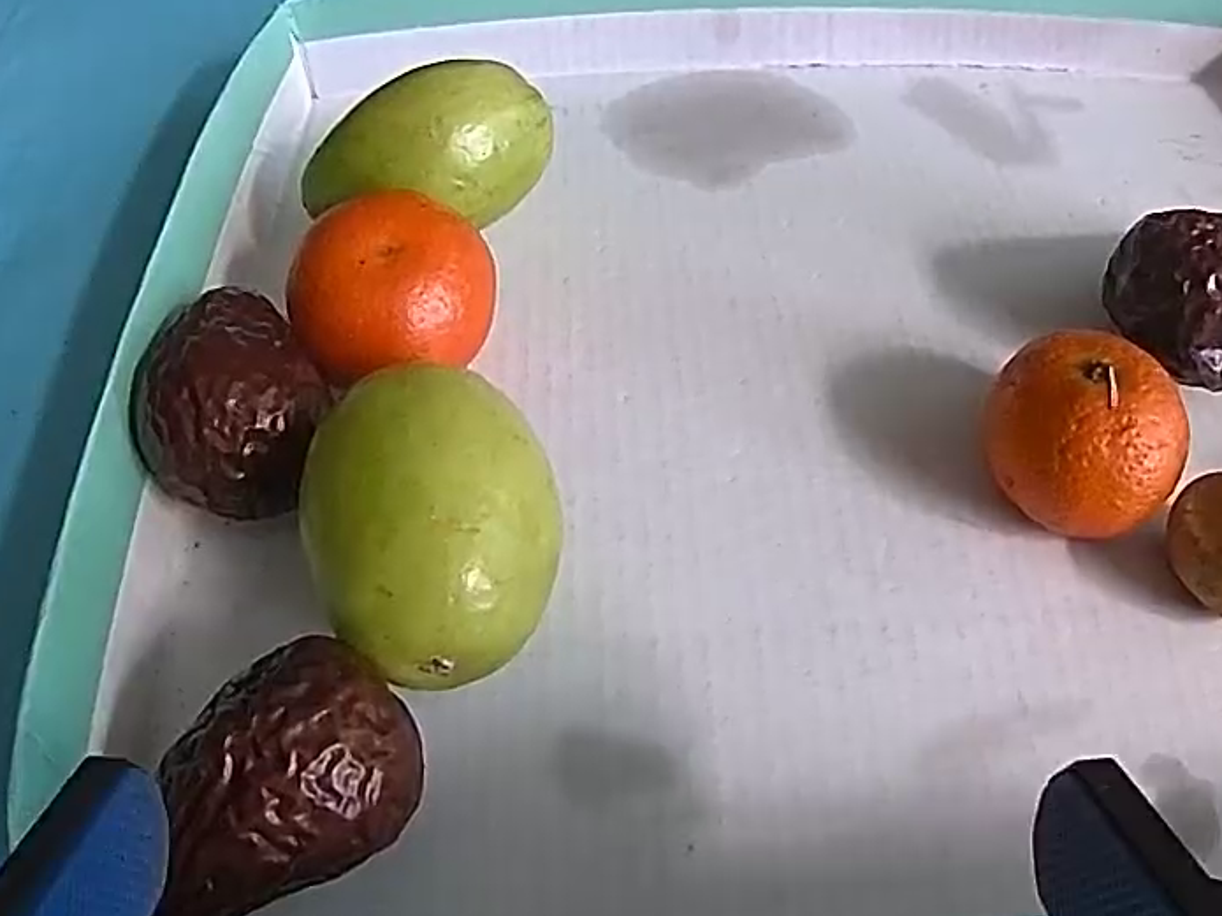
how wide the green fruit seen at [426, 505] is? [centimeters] 3.7 centimeters
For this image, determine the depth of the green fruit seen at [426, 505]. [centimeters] 14.5 centimeters
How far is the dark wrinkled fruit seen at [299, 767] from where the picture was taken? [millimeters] 129 millimeters
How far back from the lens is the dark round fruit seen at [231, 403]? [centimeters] 17.0 centimeters
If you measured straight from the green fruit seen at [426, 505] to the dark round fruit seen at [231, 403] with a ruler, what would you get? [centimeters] 4.7 centimeters
